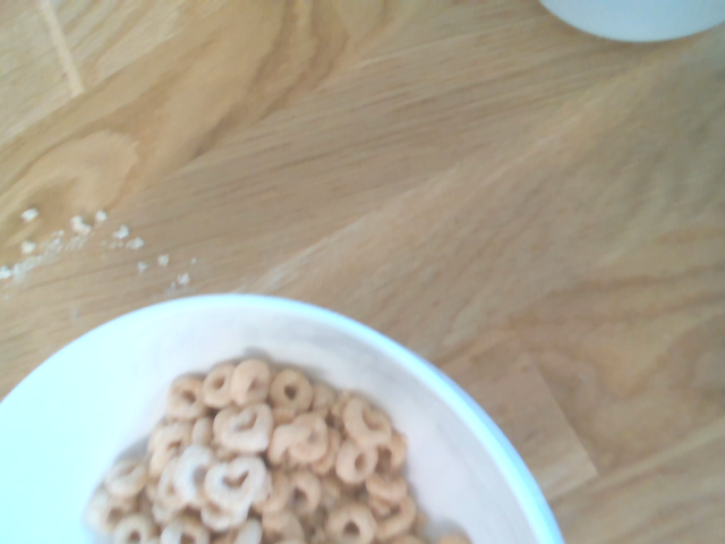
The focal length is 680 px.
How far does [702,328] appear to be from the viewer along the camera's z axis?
20.2 cm

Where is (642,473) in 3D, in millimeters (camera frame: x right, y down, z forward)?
(79, 59, 198)

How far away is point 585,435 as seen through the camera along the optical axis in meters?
0.20

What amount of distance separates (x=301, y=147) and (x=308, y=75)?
26 mm

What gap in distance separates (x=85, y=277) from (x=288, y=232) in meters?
0.07

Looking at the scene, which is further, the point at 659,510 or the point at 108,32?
the point at 108,32

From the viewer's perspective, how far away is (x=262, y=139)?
23.6cm

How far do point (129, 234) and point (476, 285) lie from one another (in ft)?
0.40

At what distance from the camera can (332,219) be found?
22.8 cm

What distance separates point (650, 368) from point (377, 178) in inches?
4.00

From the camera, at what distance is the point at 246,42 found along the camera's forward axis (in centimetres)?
24.5

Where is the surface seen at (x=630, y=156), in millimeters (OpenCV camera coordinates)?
(81, -34, 212)

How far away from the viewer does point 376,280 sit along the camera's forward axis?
0.22 meters

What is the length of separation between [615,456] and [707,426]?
0.03 metres

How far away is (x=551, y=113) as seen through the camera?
0.22 m

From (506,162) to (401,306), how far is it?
0.06 metres

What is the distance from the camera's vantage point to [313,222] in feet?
0.75

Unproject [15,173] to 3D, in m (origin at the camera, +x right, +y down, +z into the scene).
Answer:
(-0.128, -0.034, 0.255)

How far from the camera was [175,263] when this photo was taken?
235 mm
